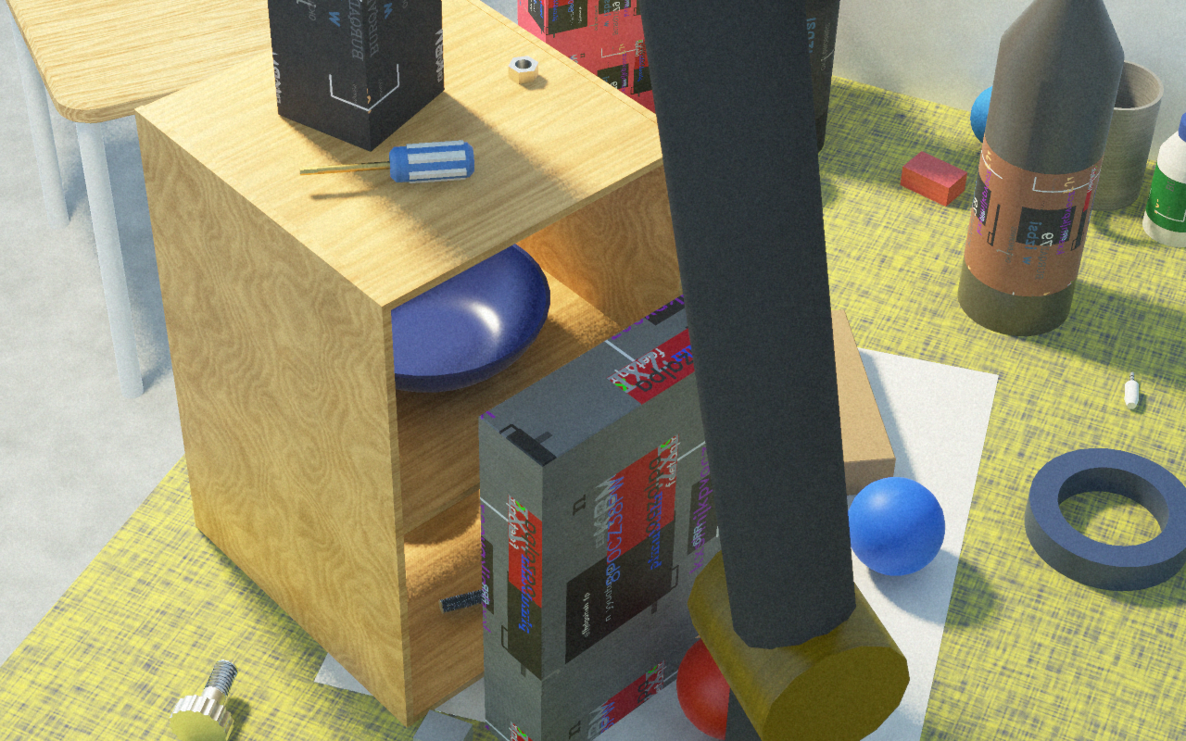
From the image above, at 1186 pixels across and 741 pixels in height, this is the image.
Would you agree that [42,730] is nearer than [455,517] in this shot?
Yes

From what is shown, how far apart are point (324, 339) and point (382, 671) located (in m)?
0.26

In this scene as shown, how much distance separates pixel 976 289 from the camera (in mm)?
1676

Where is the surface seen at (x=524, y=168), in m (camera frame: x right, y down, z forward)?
(-0.039, -0.115, 1.246)

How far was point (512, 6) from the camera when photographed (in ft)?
11.54

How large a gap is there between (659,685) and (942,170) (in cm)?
59.4

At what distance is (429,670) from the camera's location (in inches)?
55.74

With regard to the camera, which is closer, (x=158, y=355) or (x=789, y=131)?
(x=789, y=131)

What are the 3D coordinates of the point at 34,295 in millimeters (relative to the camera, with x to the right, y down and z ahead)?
(-755, -101, 2963)

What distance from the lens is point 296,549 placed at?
1.39 m

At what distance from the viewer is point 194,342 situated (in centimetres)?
137.0

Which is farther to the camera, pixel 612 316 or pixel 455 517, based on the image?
pixel 455 517

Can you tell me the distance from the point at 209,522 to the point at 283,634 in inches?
4.05

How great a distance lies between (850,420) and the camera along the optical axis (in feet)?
5.11

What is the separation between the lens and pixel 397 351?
1380 mm

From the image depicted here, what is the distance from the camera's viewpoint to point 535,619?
126.7cm

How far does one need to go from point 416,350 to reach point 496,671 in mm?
208
